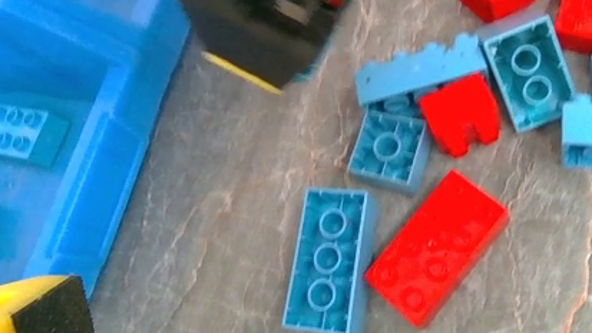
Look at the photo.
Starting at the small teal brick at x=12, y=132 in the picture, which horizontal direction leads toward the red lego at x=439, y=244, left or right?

Right.

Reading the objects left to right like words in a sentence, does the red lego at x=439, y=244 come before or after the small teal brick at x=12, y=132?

After.

